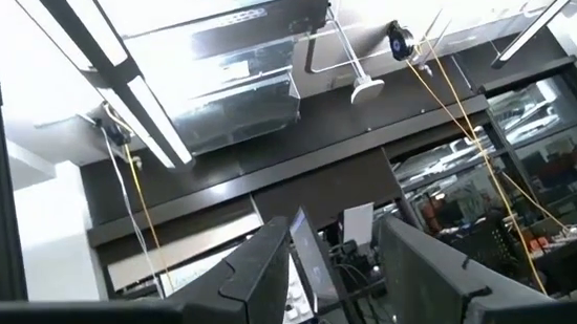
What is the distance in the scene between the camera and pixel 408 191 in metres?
3.705

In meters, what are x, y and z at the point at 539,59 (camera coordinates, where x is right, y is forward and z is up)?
(3.252, 4.201, 1.333)

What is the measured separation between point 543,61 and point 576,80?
0.466 metres

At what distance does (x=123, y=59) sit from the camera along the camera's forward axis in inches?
58.86

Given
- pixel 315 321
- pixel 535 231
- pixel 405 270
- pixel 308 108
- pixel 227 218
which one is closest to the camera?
pixel 405 270

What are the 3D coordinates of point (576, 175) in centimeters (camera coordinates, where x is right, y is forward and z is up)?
(339.5, 376.3, -15.8)

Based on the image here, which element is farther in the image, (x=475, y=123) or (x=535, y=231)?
(x=475, y=123)

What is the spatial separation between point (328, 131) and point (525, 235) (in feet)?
7.126

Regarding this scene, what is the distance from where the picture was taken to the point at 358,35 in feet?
11.111

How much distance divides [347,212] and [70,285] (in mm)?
2600

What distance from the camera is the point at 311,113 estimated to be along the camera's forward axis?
12.885 feet

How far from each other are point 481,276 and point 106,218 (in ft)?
13.121

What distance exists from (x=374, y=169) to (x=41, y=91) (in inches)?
121.08

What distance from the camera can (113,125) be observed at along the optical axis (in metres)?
3.393

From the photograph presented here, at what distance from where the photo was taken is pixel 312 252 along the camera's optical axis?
47.73 inches

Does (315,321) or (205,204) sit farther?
(205,204)

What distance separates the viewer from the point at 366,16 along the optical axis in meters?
3.187

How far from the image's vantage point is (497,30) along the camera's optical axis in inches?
163.93

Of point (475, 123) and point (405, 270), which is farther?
point (475, 123)

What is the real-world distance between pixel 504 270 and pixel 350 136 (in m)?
2.123

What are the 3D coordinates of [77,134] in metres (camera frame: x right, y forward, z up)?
(-1.987, 3.301, 0.256)

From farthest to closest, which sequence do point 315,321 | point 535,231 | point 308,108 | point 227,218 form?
point 308,108 → point 227,218 → point 315,321 → point 535,231

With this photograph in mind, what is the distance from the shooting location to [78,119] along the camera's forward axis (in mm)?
3127
